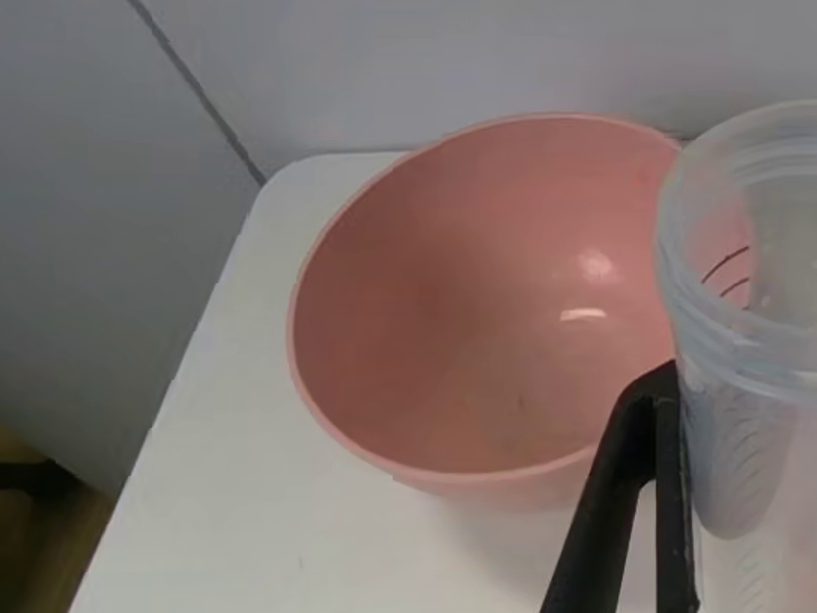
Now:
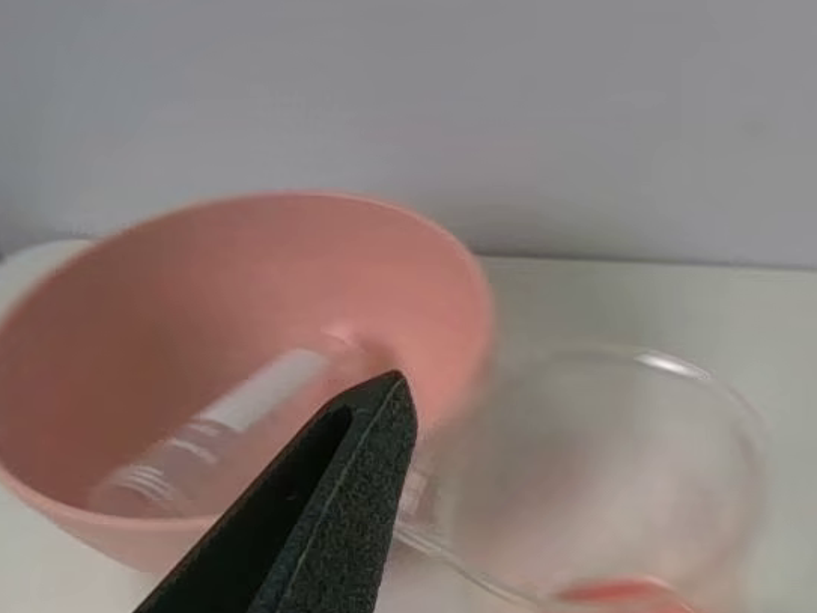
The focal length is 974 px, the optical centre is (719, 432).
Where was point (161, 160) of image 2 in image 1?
[399, 79]
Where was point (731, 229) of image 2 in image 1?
out of view
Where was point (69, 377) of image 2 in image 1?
[365, 320]
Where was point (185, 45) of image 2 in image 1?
out of view
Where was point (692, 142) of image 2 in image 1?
out of view
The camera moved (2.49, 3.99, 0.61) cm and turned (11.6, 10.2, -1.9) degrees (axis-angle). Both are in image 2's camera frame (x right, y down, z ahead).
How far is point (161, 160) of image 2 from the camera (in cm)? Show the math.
Match in image 1: (399, 79)
Lens distortion: small
Corrected for the turn = (399, 79) rotated by (-11.6, -10.2, 1.9) degrees = (225, 259)
Parallax in y = 259 − 160 = 99 px
Pixels from centre = 259 − 432 = -173 px
Depth = (focal length × move down − pixels from centre × move ahead) / parallax = (974 × 3.99 − (-173) × 0.61) / 99 = (3886.26 − (-105.53)) / 99 = 3991.79 / 99 = 40.3 cm
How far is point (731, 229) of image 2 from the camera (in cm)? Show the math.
Match in image 1: out of view, so can't triangulate
Depth ≈ 43.4 cm
